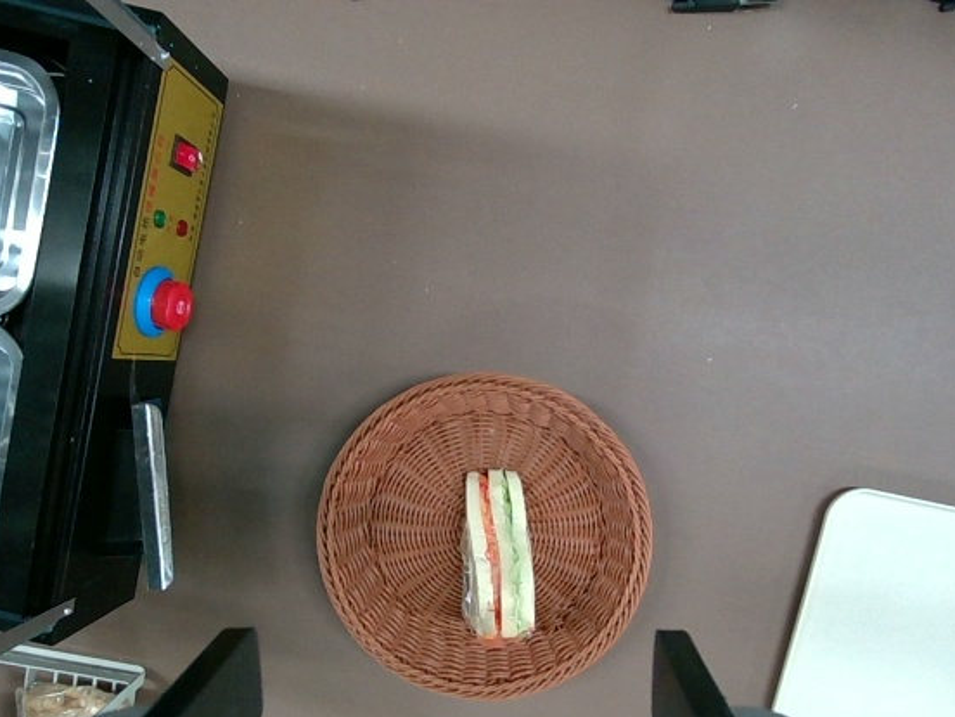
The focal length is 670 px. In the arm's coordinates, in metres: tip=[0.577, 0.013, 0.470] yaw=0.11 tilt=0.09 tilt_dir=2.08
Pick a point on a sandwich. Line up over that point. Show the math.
Sandwich: pixel (500, 555)
Going straight down, the gripper lands at: (512, 440)
Offset right in the image ≈ -0.009 m
Offset up in the image ≈ -0.088 m
Image right, in the arm's axes = (cos(yaw), sin(yaw)) = (cos(0.11), sin(0.11)) = (0.994, 0.110)
Image up, in the arm's axes = (-sin(yaw), cos(yaw)) = (-0.110, 0.994)
Move = offset right * image right + offset up * image up = -0.009 * (0.994, 0.110) + (-0.088) * (-0.110, 0.994) = (0.001, -0.088) m
Goal = tip + move = (0.577, 0.013) + (0.001, -0.088) = (0.578, -0.075) m
Length of the move = sqrt(0.001^2 + (-0.088)^2) = 0.088 m
Lined up already (within 0.02 m)? 0.088 >= 0.02, so no
